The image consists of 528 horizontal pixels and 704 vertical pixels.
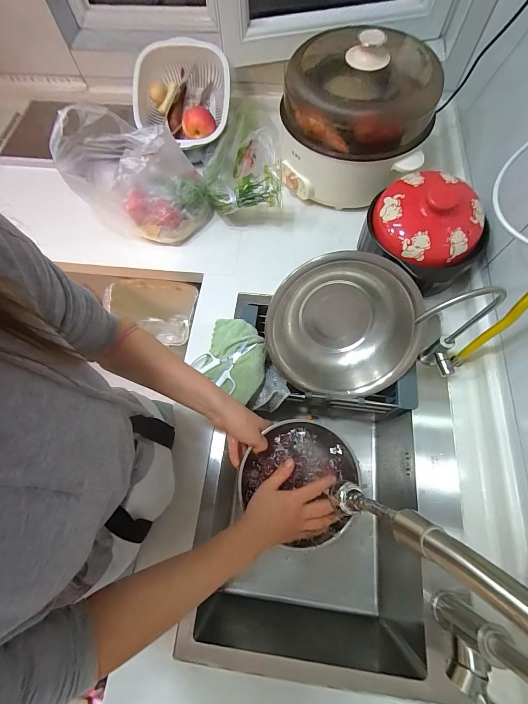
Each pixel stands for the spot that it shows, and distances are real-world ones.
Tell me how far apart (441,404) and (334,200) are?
0.54 meters

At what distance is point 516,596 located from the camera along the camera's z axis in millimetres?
189

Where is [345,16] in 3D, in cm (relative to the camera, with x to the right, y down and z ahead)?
(19.8, -82.2, 75.4)

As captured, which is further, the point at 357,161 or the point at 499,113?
the point at 499,113

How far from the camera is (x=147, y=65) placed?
82.1 cm

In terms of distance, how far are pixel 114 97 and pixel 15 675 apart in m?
1.25

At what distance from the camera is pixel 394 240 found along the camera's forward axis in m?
0.66

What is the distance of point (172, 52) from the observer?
0.78 metres

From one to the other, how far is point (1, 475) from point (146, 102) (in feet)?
3.37

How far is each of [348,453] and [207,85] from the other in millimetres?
995

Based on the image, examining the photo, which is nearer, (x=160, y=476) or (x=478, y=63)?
(x=160, y=476)

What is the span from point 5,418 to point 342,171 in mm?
736

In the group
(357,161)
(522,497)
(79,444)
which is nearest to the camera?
(79,444)

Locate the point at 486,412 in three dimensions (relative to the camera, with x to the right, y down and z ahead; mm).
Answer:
(419, 114, 579)

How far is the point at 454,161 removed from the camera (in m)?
0.92

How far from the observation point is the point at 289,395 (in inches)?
25.17

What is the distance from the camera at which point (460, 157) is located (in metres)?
0.90

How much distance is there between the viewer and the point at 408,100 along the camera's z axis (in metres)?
0.61

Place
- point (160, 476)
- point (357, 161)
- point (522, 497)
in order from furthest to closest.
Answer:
point (357, 161) > point (522, 497) > point (160, 476)

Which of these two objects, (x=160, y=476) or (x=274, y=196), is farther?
(x=274, y=196)

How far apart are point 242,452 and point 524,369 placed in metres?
0.50

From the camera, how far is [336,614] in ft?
2.04

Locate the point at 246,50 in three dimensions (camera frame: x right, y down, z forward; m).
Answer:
(-0.044, -0.762, 0.779)
